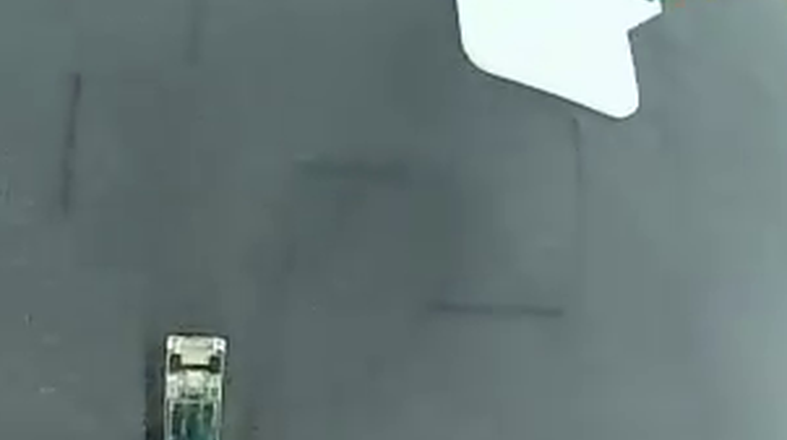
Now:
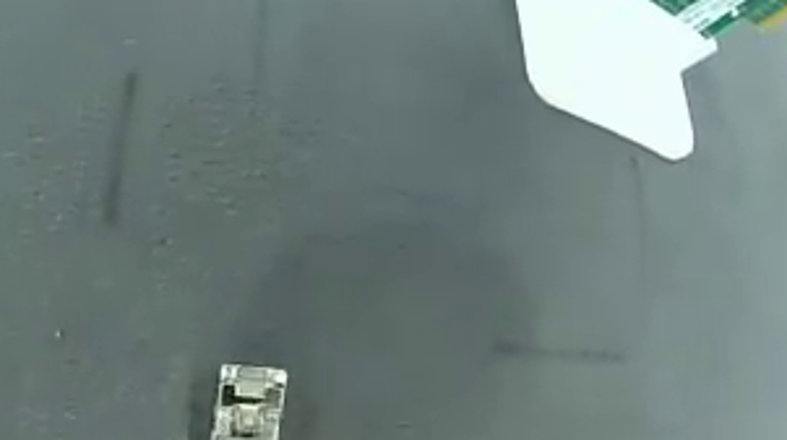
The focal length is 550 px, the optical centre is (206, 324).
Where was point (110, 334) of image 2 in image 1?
[69, 312]
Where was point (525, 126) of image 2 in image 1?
[460, 93]
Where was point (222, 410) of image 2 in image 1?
[171, 375]
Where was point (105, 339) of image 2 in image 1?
[65, 317]
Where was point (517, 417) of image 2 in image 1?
[457, 371]
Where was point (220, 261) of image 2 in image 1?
[165, 239]
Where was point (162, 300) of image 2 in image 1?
[114, 278]
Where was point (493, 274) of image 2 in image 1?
[429, 237]
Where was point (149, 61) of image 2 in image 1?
[93, 52]
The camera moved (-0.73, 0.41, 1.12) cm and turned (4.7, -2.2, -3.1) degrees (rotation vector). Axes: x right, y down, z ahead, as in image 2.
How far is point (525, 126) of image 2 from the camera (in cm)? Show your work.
In image 1: (460, 93)
Lens distortion: too large to triangulate
Estimated depth ~ 13.6 cm
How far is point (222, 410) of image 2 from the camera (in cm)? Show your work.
In image 1: (171, 375)
Lens distortion: small
Corrected for the turn = (171, 375) rotated by (-4.7, 2.2, 3.1) degrees = (188, 419)
Parallax in x = 188 - 222 = -34 px
Pixels from centre = 188 - 206 = -18 px
Depth = (focal length * move right - pixels from centre * move ahead) / parallax = (550 * (-0.73) - (-18) * 1.12) / (-34) = (-401.5 - (-20.16)) / (-34) = -381.34 / (-34) = 11.2 cm
